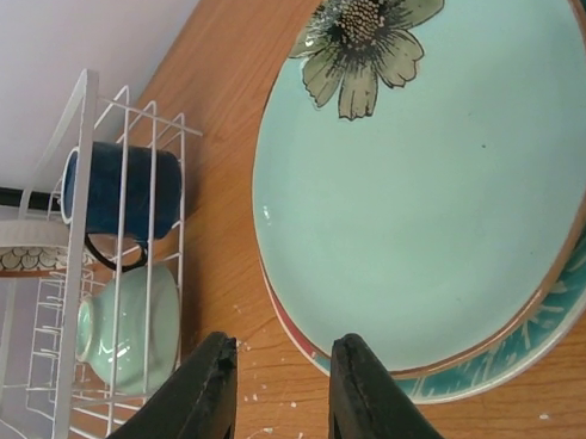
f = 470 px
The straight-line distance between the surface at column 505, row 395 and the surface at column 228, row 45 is 37.2 cm.
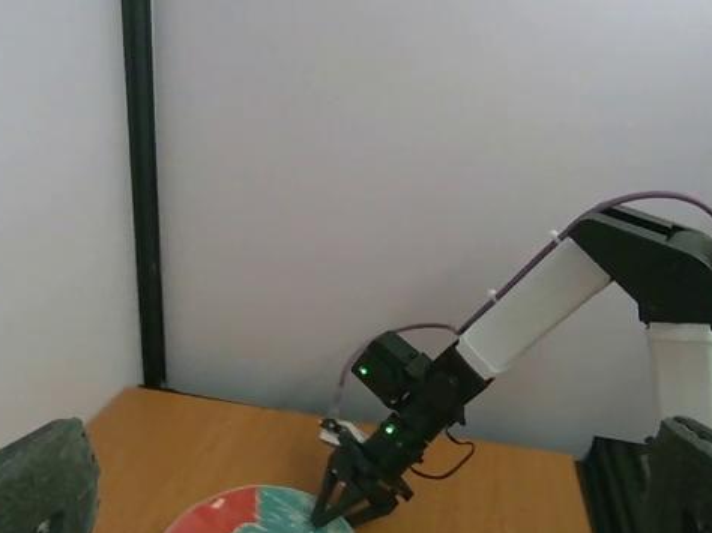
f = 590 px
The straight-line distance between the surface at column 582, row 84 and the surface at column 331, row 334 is 51.3 cm.
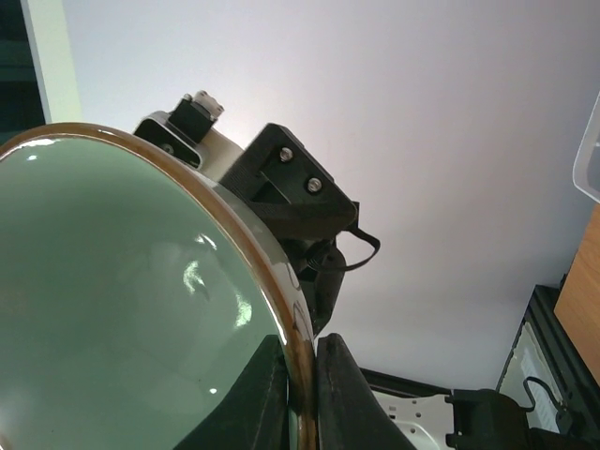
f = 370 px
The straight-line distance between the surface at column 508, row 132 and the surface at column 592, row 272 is 22.8 cm.
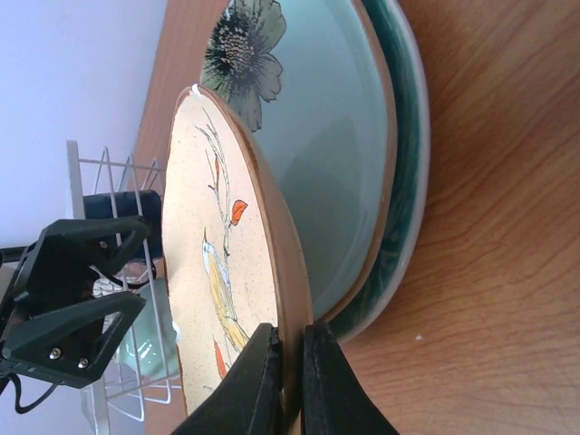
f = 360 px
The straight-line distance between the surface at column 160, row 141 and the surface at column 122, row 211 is 14.6 cm.
